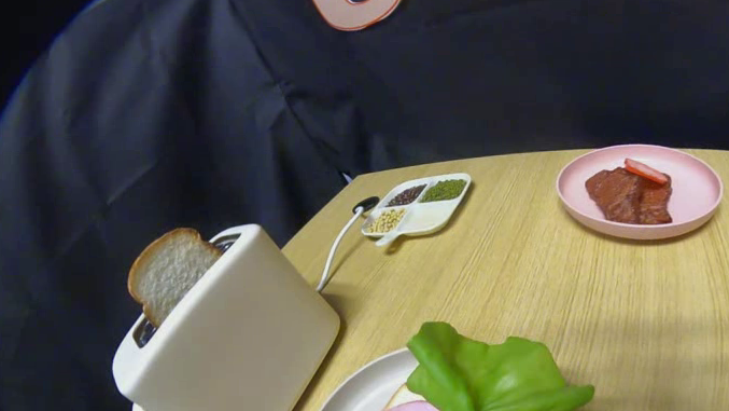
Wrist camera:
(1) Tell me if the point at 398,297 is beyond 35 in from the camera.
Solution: No.
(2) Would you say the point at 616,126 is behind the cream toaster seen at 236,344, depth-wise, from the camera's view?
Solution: Yes.
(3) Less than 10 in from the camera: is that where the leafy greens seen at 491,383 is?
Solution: Yes.
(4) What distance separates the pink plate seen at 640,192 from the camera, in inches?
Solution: Close to 11.7 in.
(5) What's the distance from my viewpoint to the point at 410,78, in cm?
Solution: About 77.4 cm.
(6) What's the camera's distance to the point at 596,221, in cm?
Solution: 30.2 cm from the camera.
